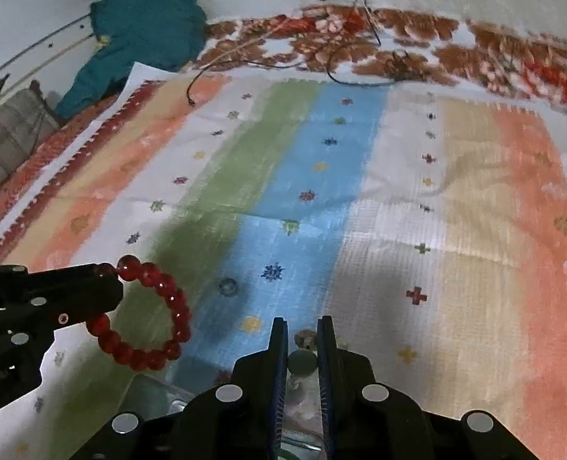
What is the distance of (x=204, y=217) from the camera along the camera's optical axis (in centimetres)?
40.4

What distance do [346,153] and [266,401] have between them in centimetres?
41.3

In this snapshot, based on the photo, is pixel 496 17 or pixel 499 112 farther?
pixel 496 17

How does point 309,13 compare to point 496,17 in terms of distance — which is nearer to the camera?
point 496,17

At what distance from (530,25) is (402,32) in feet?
1.239

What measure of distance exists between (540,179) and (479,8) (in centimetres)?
61.5

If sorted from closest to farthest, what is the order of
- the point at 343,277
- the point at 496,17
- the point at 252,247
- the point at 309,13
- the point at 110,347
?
the point at 110,347 → the point at 343,277 → the point at 252,247 → the point at 496,17 → the point at 309,13

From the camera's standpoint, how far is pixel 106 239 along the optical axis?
404 mm

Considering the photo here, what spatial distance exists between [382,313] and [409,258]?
6.8 centimetres

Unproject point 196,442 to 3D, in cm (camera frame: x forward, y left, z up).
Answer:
(6.0, 2.0, -4.5)

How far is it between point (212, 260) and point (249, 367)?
0.273 m

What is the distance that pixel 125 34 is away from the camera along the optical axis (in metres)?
0.792

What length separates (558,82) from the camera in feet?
1.714

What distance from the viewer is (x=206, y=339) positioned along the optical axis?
0.295 metres

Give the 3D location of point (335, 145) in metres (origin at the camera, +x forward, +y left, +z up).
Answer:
(0.467, -0.073, 0.122)

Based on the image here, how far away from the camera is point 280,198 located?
0.409 meters

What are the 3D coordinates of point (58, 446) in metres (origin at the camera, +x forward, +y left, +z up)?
(0.217, 0.221, -0.200)

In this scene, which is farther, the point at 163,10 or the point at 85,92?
the point at 163,10

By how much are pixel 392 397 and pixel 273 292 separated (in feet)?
0.820

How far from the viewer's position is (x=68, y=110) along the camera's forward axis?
0.751 metres

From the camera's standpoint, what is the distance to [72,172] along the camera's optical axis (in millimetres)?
560

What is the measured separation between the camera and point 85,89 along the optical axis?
2.459 ft

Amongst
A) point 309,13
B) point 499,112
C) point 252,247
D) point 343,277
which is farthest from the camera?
point 309,13
